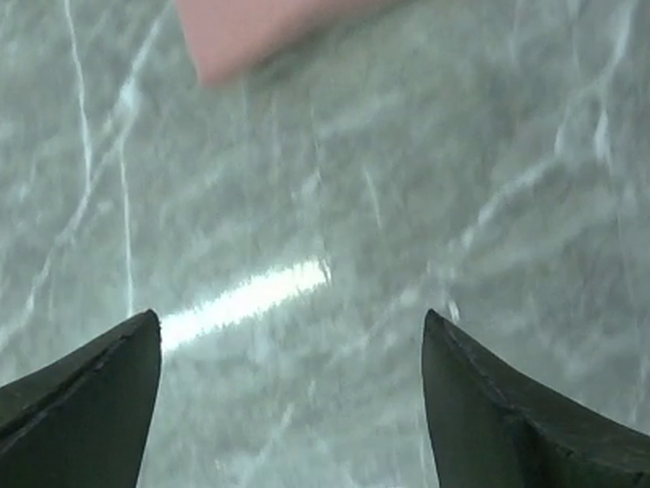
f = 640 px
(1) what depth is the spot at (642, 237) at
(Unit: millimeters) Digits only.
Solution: 252
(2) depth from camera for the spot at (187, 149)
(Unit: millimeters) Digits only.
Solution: 303
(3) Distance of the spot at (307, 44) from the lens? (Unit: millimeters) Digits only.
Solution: 290
